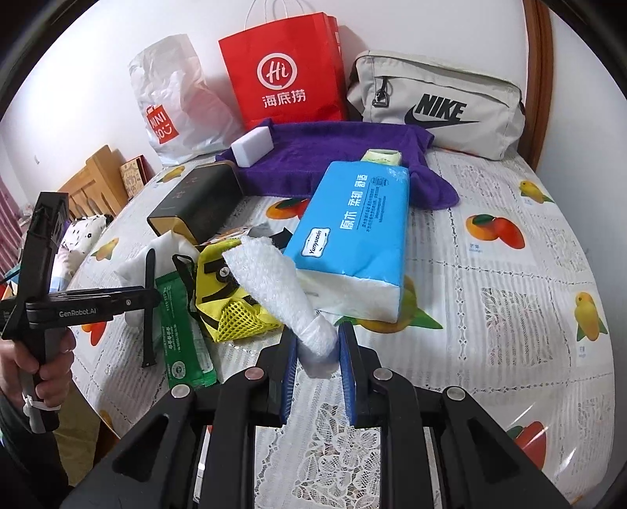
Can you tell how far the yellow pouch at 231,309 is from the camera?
6.9 inches

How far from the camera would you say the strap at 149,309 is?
7.7 inches

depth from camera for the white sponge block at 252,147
14.9 inches

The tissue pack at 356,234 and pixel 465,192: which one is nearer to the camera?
the tissue pack at 356,234

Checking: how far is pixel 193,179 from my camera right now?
10.9 inches

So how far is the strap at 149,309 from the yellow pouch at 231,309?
4.2 inches

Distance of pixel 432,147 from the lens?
14.6 inches

